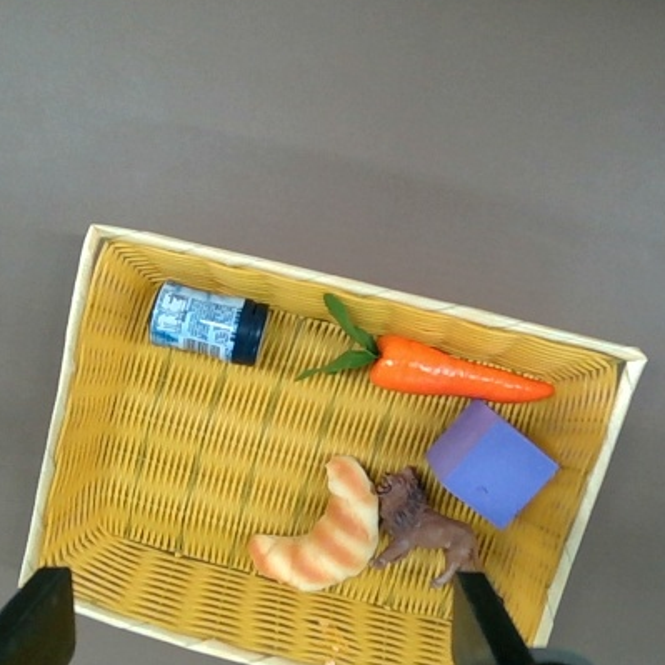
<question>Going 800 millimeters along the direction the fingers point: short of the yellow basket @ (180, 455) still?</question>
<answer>No.</answer>
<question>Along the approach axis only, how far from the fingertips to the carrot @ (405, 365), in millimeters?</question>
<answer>About 302 millimeters, forward only.</answer>
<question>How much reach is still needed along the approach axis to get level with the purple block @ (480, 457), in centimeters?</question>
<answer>27.5 centimeters from the fingertips.</answer>
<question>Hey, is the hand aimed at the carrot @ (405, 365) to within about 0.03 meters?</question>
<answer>No.</answer>
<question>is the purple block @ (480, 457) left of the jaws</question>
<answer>No.</answer>
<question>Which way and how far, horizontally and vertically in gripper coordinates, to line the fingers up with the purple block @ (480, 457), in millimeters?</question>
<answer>Aligning the claw with the purple block @ (480, 457) in the tool frame takes 129 millimeters to the right and 46 millimeters down.</answer>
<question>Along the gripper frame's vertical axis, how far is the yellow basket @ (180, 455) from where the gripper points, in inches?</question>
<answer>The TCP, moving up or down in the tool frame to center on the yellow basket @ (180, 455), needs to go 2.5 inches down.</answer>
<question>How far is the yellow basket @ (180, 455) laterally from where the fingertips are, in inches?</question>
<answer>Roughly 3.6 inches to the left for the yellow basket @ (180, 455).</answer>
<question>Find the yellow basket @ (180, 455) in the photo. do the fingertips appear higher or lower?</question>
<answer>In the photo, the fingertips appear lower than the yellow basket @ (180, 455).</answer>
